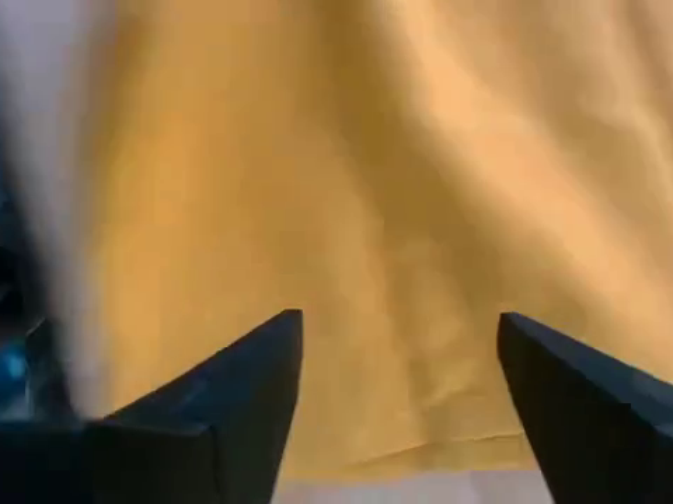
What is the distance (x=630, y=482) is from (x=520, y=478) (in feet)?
0.36

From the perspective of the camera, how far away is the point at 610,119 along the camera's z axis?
6.10 inches

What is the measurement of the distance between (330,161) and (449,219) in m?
0.05

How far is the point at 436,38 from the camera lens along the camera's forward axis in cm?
17.2

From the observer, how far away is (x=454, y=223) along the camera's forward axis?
0.528 ft

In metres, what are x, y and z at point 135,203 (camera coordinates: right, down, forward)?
(-0.086, -0.021, 0.200)

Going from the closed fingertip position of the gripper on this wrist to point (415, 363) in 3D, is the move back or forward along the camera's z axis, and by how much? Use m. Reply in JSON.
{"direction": "forward", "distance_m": 0.059}

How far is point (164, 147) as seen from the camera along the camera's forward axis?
19.9cm

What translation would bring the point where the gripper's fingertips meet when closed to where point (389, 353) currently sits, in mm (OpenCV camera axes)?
(4, 19, 62)

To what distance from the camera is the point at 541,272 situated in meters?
0.15

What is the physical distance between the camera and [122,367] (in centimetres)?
19.6

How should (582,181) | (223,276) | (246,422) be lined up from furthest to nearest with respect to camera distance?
(223,276) → (582,181) → (246,422)

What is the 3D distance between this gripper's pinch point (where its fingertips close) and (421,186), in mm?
72

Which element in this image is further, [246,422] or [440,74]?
[440,74]

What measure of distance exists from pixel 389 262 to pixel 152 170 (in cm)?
11.0

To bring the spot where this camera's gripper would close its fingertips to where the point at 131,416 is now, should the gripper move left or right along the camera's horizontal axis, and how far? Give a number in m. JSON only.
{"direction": "left", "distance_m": 0.042}

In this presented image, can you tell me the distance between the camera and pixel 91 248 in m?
0.20

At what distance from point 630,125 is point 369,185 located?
9.5cm

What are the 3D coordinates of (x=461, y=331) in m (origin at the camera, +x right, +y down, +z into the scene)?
(0.046, 0.029, 0.164)

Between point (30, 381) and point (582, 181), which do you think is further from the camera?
point (30, 381)

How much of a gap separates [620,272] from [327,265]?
0.339 ft

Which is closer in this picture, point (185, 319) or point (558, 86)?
point (558, 86)

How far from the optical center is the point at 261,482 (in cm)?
7.7

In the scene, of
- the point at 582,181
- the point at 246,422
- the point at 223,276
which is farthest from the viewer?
the point at 223,276

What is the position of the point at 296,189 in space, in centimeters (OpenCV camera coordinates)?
(-1.6, -2.5, 18.4)

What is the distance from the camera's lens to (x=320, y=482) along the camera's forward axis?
0.17 m

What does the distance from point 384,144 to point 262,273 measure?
0.07 meters
